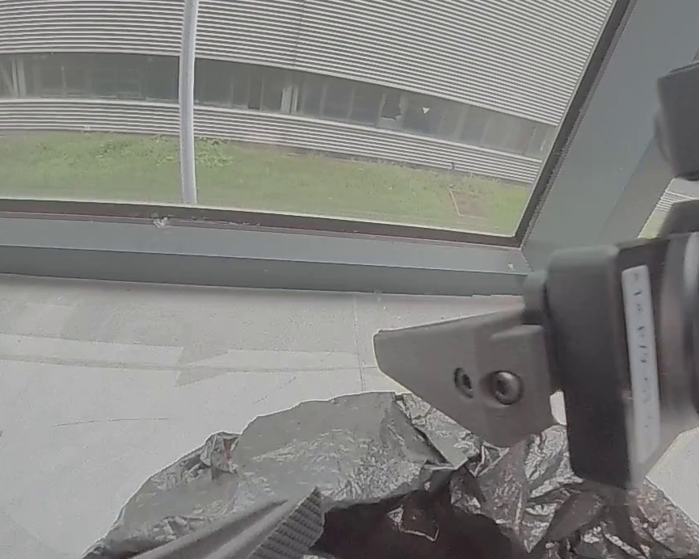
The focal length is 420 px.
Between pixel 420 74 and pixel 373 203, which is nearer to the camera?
pixel 420 74

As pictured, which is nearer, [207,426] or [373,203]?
[207,426]

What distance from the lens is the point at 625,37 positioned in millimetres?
380

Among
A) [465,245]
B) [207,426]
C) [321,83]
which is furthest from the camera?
[465,245]

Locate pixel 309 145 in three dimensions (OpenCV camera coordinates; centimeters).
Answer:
(-5.6, -16.5, 53.9)

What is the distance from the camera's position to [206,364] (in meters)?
0.46

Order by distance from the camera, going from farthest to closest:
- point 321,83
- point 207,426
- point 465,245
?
point 465,245, point 321,83, point 207,426

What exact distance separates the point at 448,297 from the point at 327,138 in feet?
0.86

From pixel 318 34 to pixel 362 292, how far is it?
316 millimetres

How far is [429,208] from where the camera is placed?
59.4 cm

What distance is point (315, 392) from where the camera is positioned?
0.45m

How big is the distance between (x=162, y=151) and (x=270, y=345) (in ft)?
0.91

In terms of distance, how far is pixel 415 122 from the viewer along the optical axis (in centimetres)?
52.1

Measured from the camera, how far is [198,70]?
1.578 ft

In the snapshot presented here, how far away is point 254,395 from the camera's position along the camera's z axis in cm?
43.7

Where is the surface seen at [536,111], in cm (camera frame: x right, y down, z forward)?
(23.4, -22.9, 50.2)

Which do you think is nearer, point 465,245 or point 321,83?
point 321,83

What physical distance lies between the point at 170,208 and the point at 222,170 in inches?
3.29

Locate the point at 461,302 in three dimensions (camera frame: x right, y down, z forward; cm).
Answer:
(15.1, 3.2, 57.3)

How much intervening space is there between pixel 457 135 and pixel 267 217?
27.0 cm

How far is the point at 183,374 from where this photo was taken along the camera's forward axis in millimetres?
448

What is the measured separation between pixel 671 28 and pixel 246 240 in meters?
0.55

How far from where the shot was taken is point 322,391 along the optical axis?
447 millimetres
